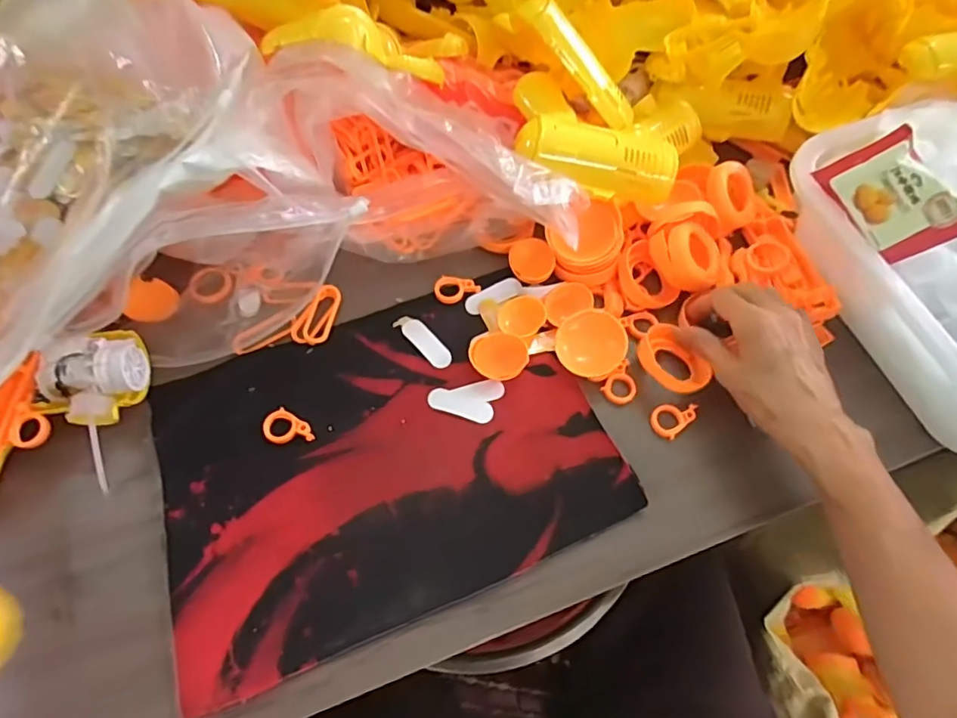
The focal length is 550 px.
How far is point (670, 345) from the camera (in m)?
0.411
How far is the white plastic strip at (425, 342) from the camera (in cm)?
43.8
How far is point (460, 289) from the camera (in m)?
0.456
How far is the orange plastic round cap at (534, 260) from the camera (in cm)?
45.3
